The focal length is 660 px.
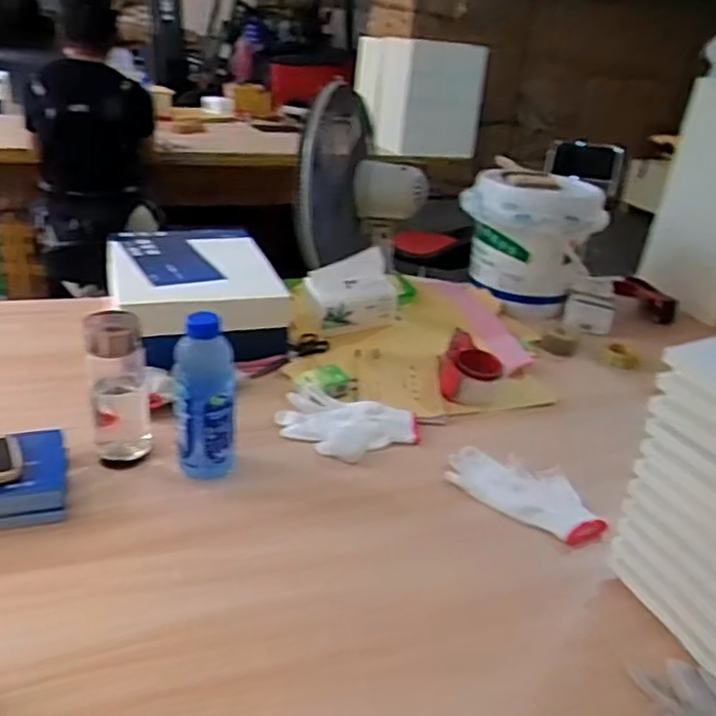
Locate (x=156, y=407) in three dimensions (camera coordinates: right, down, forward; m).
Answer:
(-0.275, 0.068, 0.906)

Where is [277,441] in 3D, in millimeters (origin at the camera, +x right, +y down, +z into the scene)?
(-109, 113, 898)

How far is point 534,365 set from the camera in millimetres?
1239

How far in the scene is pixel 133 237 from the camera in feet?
4.09

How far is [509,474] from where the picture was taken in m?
0.87

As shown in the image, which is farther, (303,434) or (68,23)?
(68,23)

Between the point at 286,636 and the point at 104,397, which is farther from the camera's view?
the point at 104,397

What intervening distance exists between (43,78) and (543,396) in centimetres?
176.2

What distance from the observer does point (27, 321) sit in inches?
41.65

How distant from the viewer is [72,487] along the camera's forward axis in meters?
0.78

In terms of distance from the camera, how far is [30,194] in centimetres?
231.7

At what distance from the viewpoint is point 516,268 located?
1.33m

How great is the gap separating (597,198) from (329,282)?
0.58 metres

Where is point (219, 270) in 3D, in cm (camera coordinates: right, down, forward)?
(-23.7, -15.0, 113.4)

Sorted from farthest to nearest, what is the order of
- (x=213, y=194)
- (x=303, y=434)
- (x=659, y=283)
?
(x=213, y=194)
(x=659, y=283)
(x=303, y=434)

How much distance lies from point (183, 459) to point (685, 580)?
556mm

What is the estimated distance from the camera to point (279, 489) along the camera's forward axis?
0.81 metres

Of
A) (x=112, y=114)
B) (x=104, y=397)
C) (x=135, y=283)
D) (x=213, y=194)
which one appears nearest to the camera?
(x=104, y=397)

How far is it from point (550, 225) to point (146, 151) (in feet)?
5.03

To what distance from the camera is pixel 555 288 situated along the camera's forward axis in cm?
141.6

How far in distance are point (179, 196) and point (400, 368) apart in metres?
1.67

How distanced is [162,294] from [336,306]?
28.5 centimetres

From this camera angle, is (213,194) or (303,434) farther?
(213,194)
